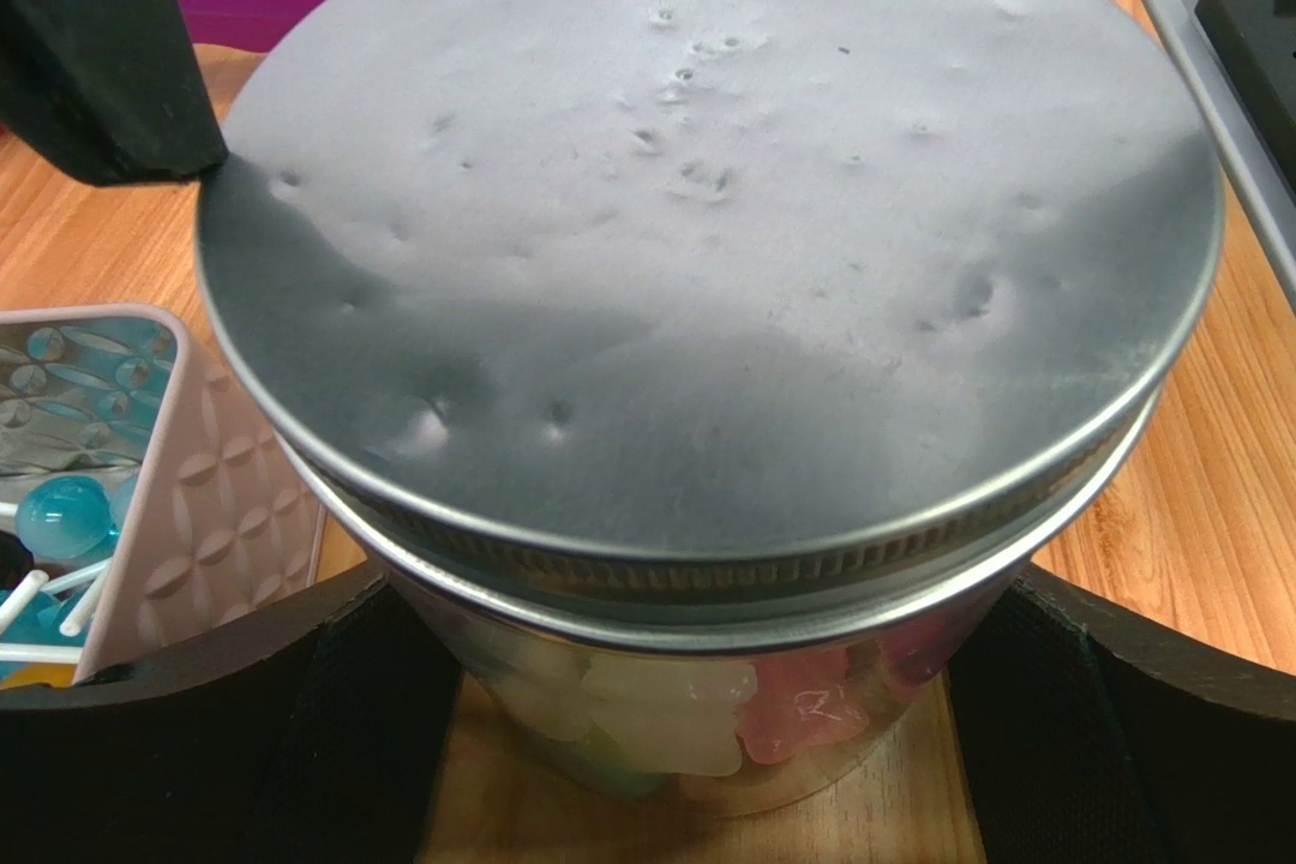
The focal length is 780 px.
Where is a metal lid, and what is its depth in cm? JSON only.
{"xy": [711, 280], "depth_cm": 5.6}
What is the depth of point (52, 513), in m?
0.138
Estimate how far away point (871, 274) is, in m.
0.056
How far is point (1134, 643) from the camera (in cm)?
8.9
